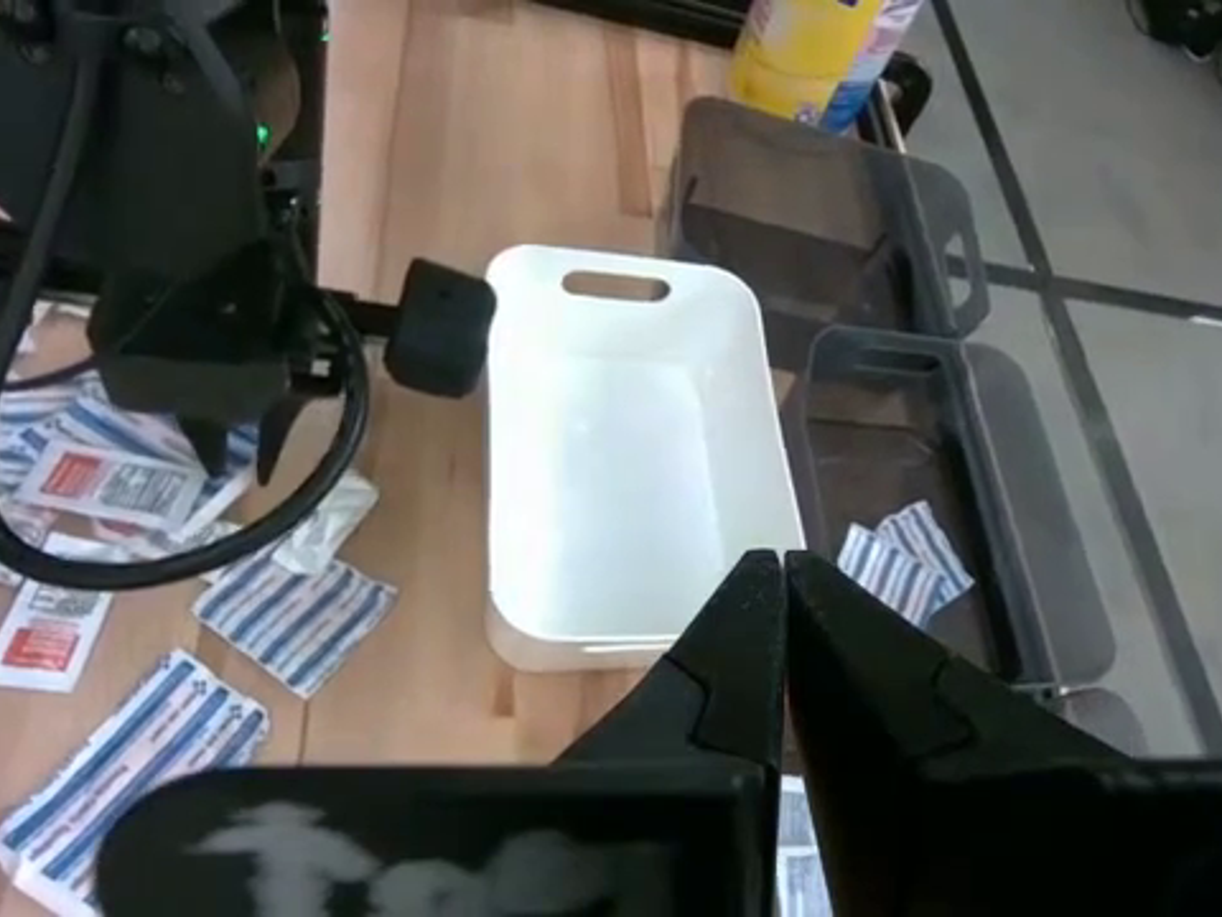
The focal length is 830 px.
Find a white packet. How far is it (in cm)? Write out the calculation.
Pixel: (304, 556)
Endpoints: (290, 569), (370, 483)
Size in the image = sqrt((370 - 290)**2 + (569 - 483)**2) = 117 px
Actual size ~ 5.3 cm
Distance = focal length * actual size / size in the image = 830 * 5.3 / 117 = 37.6 cm
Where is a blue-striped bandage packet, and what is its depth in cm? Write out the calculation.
Pixel: (887, 571)
Endpoints: (846, 541), (937, 606)
Size in the image = sqrt((937 - 846)**2 + (606 - 541)**2) = 112 px
Actual size ~ 6.4 cm
Distance = focal length * actual size / size in the image = 830 * 6.4 / 112 = 47.4 cm
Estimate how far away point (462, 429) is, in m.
0.43
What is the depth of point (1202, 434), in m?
2.05
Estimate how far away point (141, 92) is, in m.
0.20
